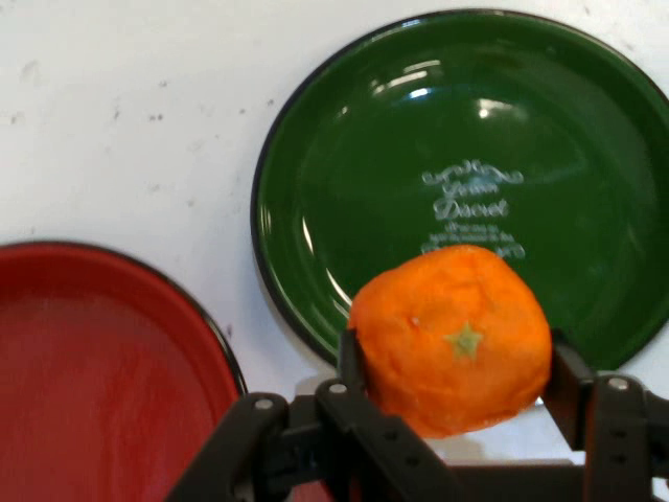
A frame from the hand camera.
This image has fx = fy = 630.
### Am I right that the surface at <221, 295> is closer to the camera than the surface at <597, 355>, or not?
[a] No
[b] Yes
[a]

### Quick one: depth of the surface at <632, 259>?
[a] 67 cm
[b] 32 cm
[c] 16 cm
[b]

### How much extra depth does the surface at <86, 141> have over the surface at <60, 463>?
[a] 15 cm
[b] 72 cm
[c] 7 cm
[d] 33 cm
[c]

